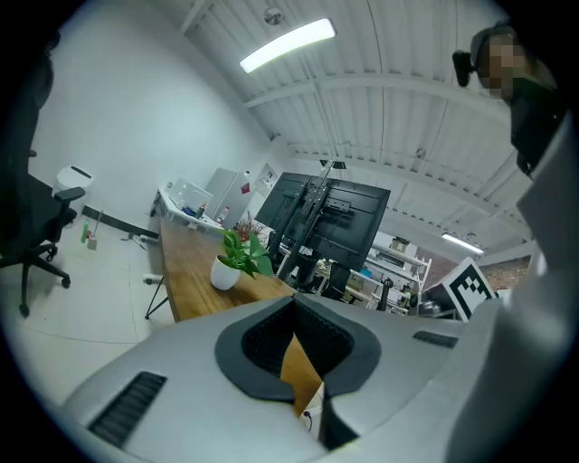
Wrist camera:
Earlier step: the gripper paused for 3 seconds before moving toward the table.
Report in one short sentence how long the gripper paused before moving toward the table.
The gripper paused for 3 seconds.

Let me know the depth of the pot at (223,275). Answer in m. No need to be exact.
0.4

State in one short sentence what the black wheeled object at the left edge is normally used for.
It is an office chair, normally used for sitting at a desk.

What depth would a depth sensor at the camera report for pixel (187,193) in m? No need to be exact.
1.0

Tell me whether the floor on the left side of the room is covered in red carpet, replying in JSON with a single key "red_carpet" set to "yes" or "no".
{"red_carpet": "no"}

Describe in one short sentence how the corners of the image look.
The corners are dark, with black vignetting from the wide-angle lens.

